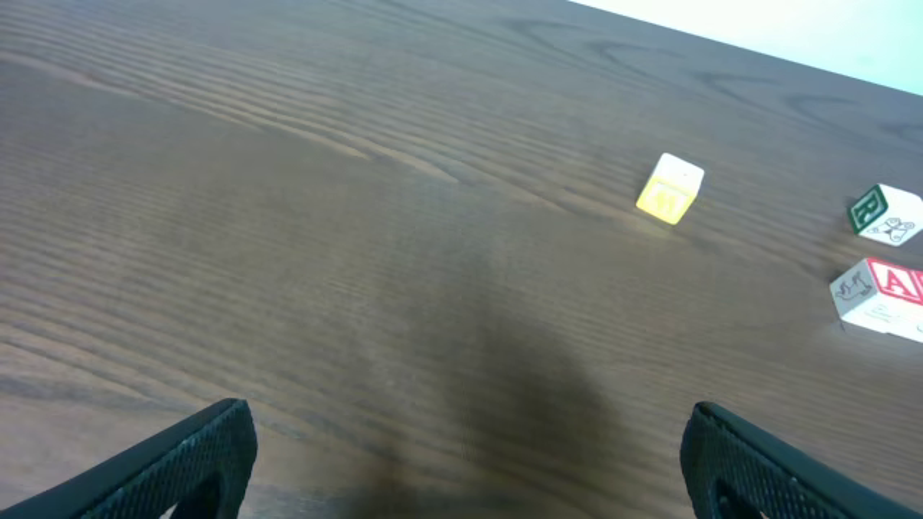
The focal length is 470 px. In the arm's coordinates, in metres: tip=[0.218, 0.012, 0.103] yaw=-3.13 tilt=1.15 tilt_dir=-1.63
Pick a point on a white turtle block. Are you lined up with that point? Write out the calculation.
White turtle block: pixel (876, 293)
Where the gripper would land if lowered vertically: below the image
Error right in the image ≈ 0.260 m
Error up in the image ≈ 0.125 m
Image right, in the arm's axes = (cos(yaw), sin(yaw)) = (cos(-3.13), sin(-3.13)) = (-1.000, -0.012)
Image up, in the arm's axes = (-sin(yaw), cos(yaw)) = (0.012, -1.000)
Move = error right × image right + error up × image up = 0.260 × (-1.000, -0.012) + 0.125 × (0.012, -1.000) = (-0.259, -0.128) m
New position = tip + move = (0.218, 0.012) + (-0.259, -0.128) = (-0.041, -0.116) m
Length of the move = √((-0.259)² + (-0.128)²) = 0.289 m
Lined up (within 0.02 m)? 0.289 ≥ 0.02, so no
